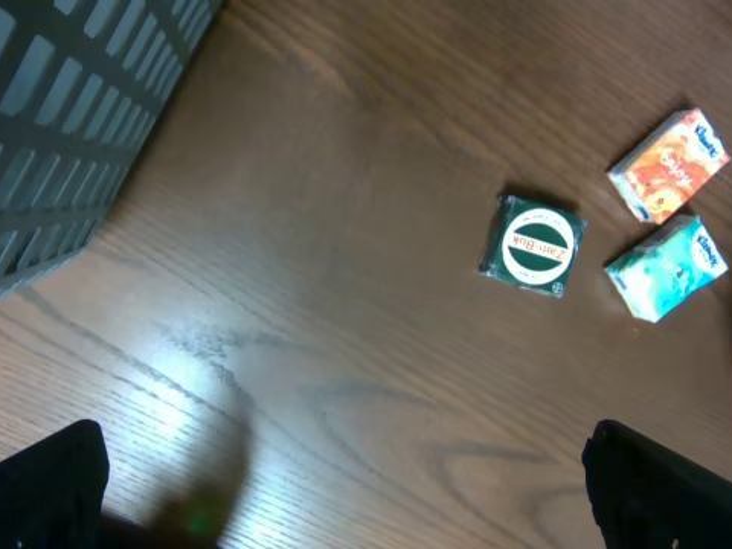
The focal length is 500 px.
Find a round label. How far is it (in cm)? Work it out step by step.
Position in the image: (540, 238)
Edge pixels: (538, 209), (538, 284)
Span in the image = 284 - 209 = 75 px
Physical span: about 5.5 cm
Distance from the camera = focal length * physical span / span in the image = 500 * 5.5 / 75 = 36.7 cm
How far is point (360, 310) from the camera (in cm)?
38.5
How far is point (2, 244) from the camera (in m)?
0.21
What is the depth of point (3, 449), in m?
0.38
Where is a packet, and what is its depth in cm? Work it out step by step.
Position in the image: (671, 266)
Edge pixels: (624, 299), (709, 238)
Span in the image = sqrt((709 - 624)^2 + (299 - 238)^2) = 105 px
Physical span: about 7.4 cm
Distance from the camera = focal length * physical span / span in the image = 500 * 7.4 / 105 = 35.2 cm
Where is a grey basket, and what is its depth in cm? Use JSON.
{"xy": [31, 107], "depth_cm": 17.1}
